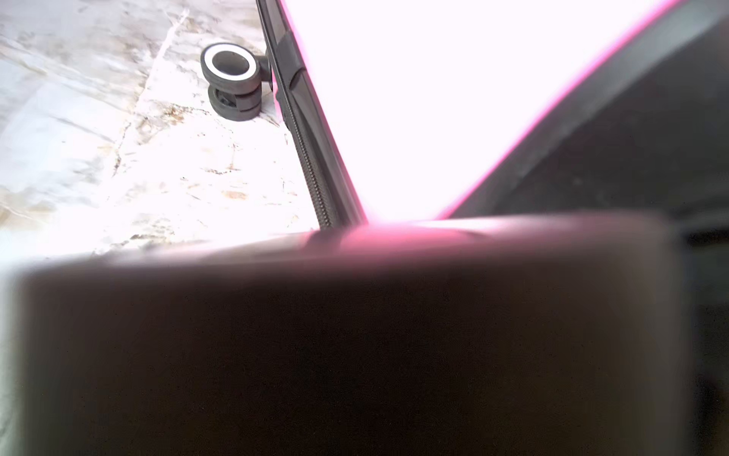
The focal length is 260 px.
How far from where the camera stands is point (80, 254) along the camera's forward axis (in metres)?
0.18

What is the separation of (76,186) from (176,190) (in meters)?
0.07

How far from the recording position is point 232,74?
26.6 cm

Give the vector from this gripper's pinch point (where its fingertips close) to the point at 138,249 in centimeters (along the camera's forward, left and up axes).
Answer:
(10.0, 17.0, 3.4)

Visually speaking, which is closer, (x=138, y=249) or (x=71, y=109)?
(x=138, y=249)

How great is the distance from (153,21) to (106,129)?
7.60 inches

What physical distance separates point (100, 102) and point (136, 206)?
0.13 metres

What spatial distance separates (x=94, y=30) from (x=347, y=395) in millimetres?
470

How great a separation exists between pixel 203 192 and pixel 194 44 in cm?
22.9

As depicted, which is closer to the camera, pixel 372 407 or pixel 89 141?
pixel 372 407

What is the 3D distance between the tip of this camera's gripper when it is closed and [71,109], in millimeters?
345

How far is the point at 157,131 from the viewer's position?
0.825ft

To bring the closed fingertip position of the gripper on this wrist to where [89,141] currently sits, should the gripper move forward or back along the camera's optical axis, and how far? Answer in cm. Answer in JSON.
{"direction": "forward", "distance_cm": 13.4}

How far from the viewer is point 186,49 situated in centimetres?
32.3

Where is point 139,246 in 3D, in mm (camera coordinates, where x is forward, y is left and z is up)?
(196, 170, -14)

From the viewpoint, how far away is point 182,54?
1.039ft

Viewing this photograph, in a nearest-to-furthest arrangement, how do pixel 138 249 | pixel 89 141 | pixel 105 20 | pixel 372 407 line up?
pixel 372 407 < pixel 138 249 < pixel 89 141 < pixel 105 20

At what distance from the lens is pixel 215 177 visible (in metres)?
0.24

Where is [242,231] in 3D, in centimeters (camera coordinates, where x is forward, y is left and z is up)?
(22.2, 10.2, -0.4)

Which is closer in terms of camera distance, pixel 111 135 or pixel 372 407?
pixel 372 407

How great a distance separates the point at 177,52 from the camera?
12.43 inches

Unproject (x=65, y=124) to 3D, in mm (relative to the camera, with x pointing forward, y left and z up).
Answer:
(231, 268, 86)

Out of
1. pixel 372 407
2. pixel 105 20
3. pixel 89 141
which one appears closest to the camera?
pixel 372 407

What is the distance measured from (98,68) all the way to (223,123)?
142 mm

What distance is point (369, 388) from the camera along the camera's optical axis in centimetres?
4.3

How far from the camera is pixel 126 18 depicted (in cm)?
32.3
